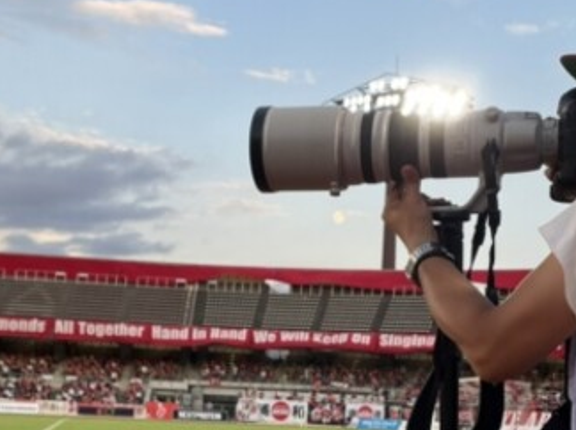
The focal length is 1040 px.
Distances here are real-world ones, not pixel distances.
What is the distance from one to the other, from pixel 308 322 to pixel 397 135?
200ft

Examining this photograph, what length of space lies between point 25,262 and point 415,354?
83.3 ft

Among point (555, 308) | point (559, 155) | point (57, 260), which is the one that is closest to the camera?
point (555, 308)

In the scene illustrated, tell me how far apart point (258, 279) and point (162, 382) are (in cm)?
995

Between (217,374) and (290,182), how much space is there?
60.4 metres

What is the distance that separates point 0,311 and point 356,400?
22.9 metres

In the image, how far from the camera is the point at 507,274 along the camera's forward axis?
57132 mm

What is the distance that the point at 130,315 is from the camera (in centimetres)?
6449

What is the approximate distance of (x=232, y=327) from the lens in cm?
6340

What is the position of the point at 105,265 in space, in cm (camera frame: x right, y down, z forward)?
(-1171, 330, 6719)

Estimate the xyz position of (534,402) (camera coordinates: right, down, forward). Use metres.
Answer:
(10.95, 8.32, 45.50)

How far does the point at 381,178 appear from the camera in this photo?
2.96m

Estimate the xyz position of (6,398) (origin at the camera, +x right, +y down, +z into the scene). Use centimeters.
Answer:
(-1426, 930, 5216)

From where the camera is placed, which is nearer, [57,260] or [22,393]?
[22,393]

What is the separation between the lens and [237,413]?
51.1 metres

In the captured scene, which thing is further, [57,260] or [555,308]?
[57,260]

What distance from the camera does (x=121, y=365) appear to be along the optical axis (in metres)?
63.4

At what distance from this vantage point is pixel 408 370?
62569 mm

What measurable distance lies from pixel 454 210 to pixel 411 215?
0.41ft

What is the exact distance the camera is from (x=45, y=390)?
5748 centimetres

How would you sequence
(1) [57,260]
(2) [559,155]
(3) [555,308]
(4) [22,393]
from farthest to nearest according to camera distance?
(1) [57,260] > (4) [22,393] > (2) [559,155] > (3) [555,308]

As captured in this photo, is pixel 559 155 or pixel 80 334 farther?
pixel 80 334

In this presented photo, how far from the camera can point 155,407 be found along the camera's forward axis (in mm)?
49184
